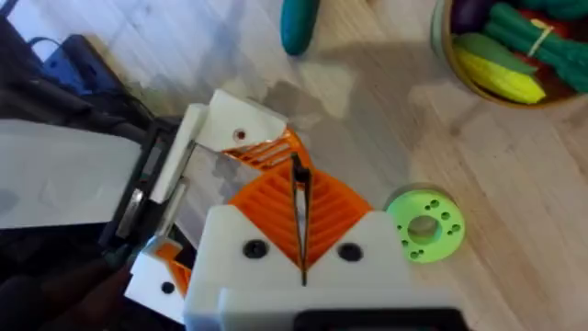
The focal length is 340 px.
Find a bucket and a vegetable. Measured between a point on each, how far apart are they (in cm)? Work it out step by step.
Bucket: at (451, 63), depth ≈ 26.4 cm
Vegetable: at (299, 22), depth ≈ 33.4 cm
Difference across the image ≈ 13.5 cm
Depth difference = 33.4 − 26.4 = 7.0 cm
Straight-line distance = √(difference across the image² + depth difference²) = √(13.5² + 7.0²) = 15.2 cm
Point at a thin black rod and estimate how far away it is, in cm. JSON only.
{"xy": [302, 175], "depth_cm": 18.1}
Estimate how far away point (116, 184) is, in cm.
21.5
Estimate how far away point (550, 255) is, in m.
0.39
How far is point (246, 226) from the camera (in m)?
0.15
